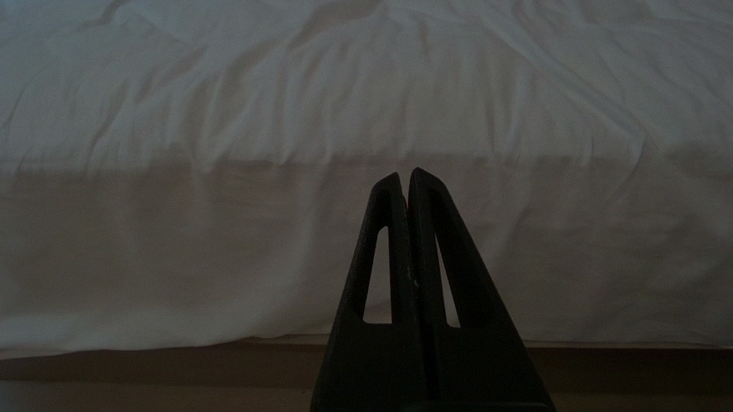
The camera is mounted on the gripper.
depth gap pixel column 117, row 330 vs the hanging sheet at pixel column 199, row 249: 69 millimetres.
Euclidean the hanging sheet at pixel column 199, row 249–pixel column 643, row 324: 428 millimetres.
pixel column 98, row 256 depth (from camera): 415 millimetres.
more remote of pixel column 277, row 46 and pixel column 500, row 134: Pixel column 277, row 46.
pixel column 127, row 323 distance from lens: 466 millimetres.
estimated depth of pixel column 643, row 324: 436 millimetres.
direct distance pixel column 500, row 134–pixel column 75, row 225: 369 millimetres.
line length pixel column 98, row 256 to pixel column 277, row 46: 255 millimetres.
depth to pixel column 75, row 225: 392 millimetres.
